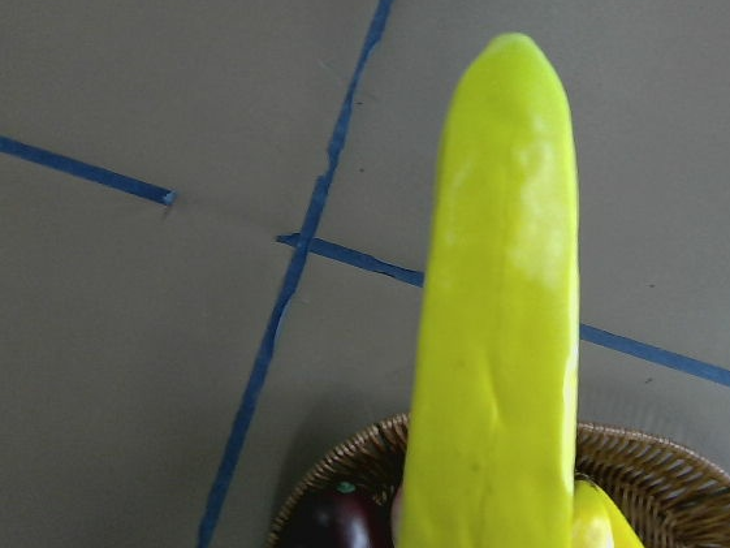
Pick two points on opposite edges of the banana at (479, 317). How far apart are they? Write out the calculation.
True size ≈ 3.0 cm
Edge pixels: (421, 314), (577, 323)
Apparent size = sqrt((577 - 421)^2 + (323 - 314)^2) = 156 px
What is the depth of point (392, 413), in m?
0.389
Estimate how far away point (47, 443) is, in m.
0.379
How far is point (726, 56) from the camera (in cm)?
41.6
